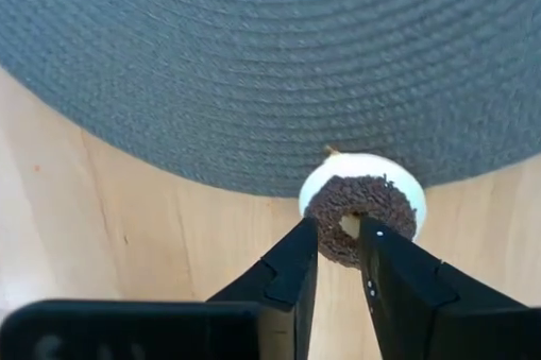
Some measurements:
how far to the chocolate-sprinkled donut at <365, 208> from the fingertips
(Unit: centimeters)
Around 2.6 centimeters to the chocolate-sprinkled donut at <365, 208>.

